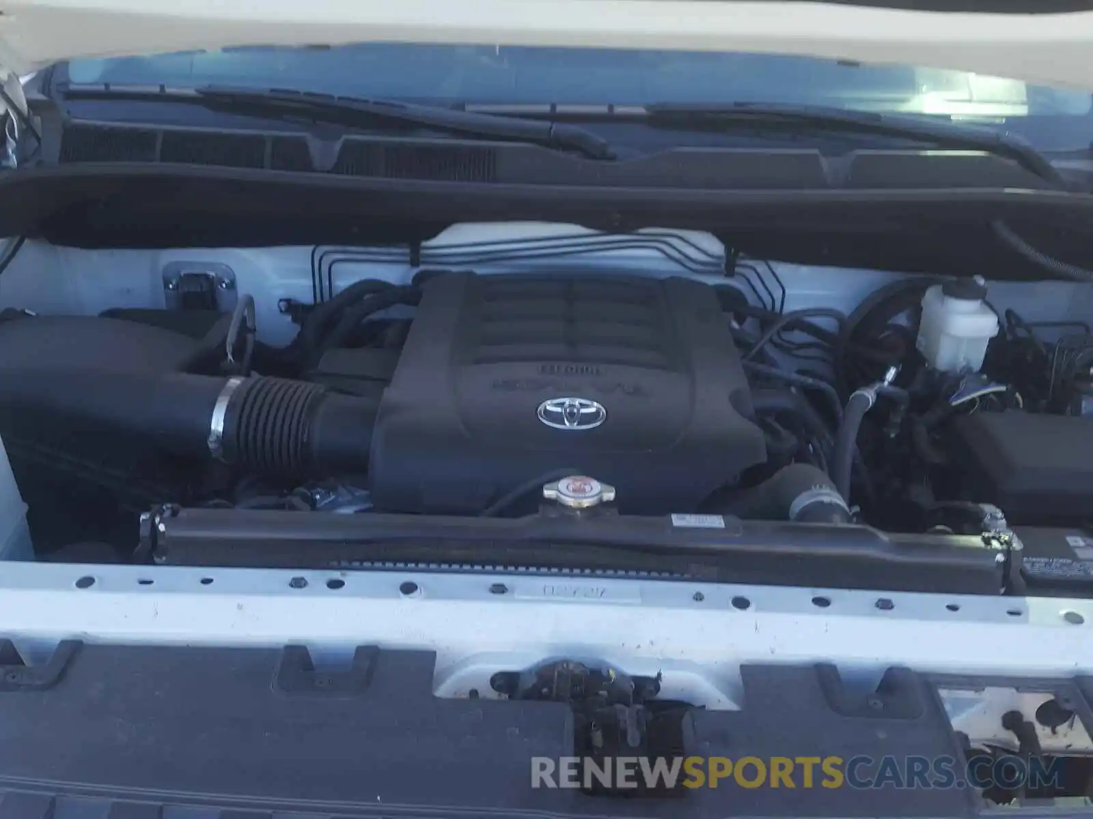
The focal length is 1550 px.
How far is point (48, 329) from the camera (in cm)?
223.4
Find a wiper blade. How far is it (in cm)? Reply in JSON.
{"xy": [360, 114], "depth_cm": 243.7}
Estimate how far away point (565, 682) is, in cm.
173.6
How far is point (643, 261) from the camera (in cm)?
250.1
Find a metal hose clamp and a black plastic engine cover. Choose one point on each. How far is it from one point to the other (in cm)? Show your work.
Metal hose clamp: at (221, 418), depth ≈ 210.6 cm
Black plastic engine cover: at (550, 358), depth ≈ 214.2 cm
Difference in the image plane ≈ 45.3 cm
Depth difference = 214.2 - 210.6 = 3.6 cm
Straight-line distance = √(difference in the image plane² + depth difference²) = √(45.3² + 3.6²) = 45.4 cm
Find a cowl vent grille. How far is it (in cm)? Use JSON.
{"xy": [277, 153], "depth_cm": 231.7}
